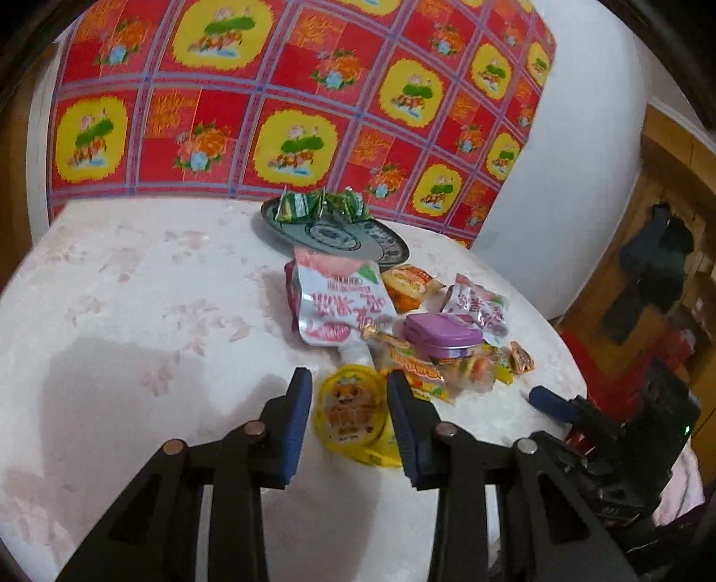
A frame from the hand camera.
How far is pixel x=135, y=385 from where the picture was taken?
10.2 cm
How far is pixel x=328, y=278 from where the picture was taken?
17.3 cm
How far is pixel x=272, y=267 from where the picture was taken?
22.4 cm
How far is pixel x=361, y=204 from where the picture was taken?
33.9 cm
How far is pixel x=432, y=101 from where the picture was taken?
34.4 cm
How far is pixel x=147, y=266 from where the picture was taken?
16.9 cm
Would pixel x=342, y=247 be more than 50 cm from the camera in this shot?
No
